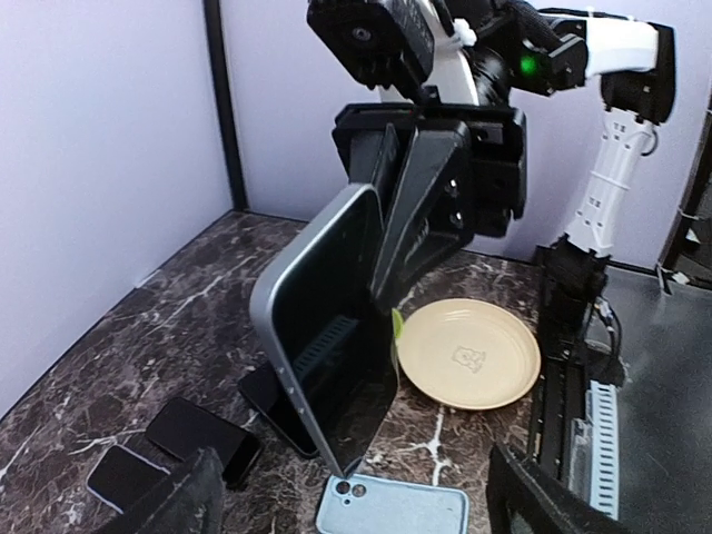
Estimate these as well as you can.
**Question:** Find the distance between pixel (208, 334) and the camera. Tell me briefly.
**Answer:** The distance from the camera to pixel (208, 334) is 56.8cm.

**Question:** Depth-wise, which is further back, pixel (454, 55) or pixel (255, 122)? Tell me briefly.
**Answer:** Between pixel (454, 55) and pixel (255, 122), the one lying at greater depth is pixel (255, 122).

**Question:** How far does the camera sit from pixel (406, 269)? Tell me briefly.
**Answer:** Relative to the camera, pixel (406, 269) sits at a depth of 16.4cm.

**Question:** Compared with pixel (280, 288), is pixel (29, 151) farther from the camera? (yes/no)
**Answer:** Yes.

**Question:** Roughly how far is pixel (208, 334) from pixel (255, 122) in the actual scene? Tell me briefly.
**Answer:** From pixel (208, 334) to pixel (255, 122) it is 51.9cm.

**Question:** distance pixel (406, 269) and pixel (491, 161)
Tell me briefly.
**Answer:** The distance from pixel (406, 269) to pixel (491, 161) is 6.5cm.

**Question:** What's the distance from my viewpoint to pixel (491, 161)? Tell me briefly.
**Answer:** Measured from the camera, pixel (491, 161) is 16.5cm away.

